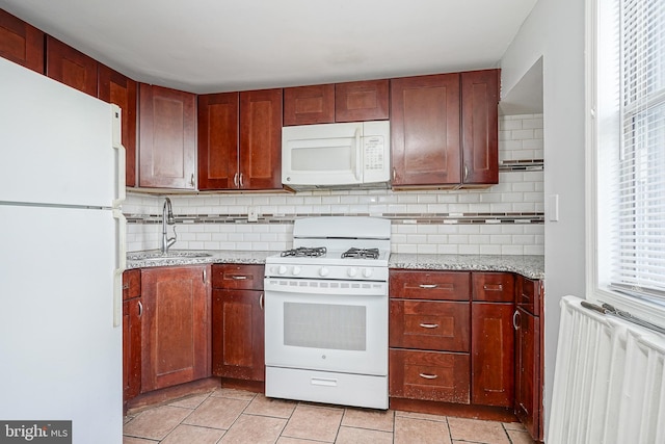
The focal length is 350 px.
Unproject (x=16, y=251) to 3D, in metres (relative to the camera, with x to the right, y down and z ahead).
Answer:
(-1.06, 0.10, 1.15)

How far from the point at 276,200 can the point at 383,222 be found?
93cm

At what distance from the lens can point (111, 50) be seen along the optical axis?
2156 mm

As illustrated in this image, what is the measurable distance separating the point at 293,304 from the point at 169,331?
843 mm

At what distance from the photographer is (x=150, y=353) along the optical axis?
2.23m

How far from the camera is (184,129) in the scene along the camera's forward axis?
8.82 ft

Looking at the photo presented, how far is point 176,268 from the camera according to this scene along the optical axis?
232 cm

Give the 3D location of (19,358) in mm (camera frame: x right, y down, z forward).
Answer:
(-1057, 459, 1165)

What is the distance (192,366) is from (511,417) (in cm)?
206

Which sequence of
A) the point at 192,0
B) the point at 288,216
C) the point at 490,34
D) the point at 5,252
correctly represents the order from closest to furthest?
the point at 5,252 < the point at 192,0 < the point at 490,34 < the point at 288,216

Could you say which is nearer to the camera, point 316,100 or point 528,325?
point 528,325

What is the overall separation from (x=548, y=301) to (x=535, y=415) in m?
0.60

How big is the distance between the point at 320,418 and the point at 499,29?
2.50 metres

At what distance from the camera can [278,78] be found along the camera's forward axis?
2.57 metres

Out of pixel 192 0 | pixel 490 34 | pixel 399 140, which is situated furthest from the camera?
pixel 399 140

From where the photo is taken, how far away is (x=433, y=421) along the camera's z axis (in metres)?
2.08

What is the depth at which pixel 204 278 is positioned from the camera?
2.40 metres

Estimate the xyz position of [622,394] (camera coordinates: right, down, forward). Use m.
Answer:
(0.75, 0.45, 0.89)

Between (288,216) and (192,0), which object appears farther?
(288,216)

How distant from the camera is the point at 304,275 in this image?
7.39ft

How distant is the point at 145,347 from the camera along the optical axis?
221cm

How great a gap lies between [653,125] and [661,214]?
0.90 ft

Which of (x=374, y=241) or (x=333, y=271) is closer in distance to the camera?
(x=333, y=271)
